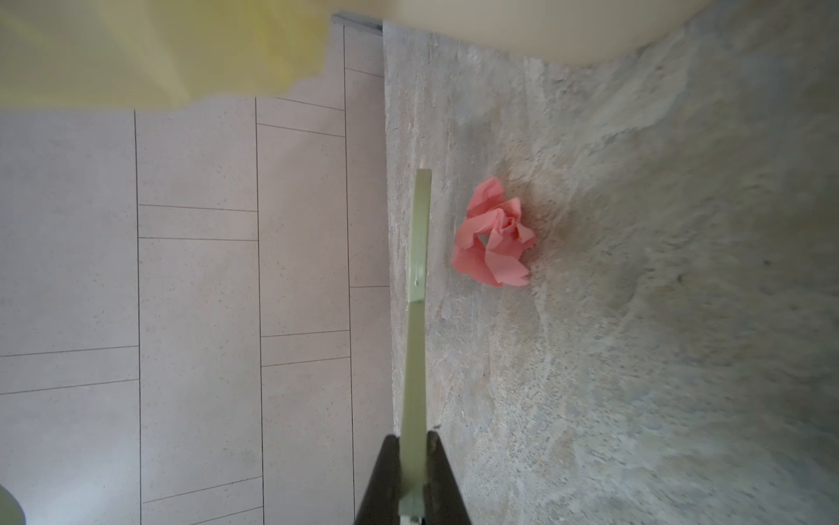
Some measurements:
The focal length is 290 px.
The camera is 13.3 cm above the counter.
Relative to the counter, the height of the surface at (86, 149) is 36.5 cm.
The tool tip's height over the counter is 10.0 cm.
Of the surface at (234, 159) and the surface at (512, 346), the surface at (512, 346) is lower.
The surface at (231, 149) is 20.3 cm above the counter.
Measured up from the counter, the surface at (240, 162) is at 19.1 cm.
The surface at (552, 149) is 0.0 cm above the counter.
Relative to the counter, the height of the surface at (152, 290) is 29.5 cm.
